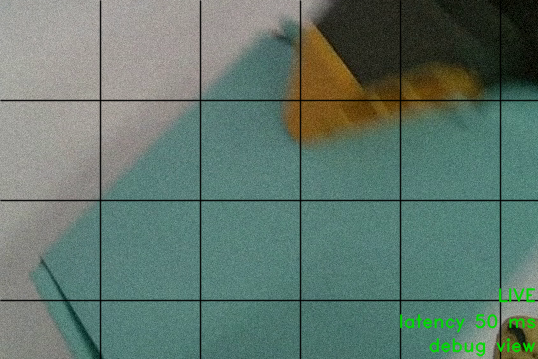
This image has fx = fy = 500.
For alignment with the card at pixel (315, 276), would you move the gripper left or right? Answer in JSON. {"answer": "right"}
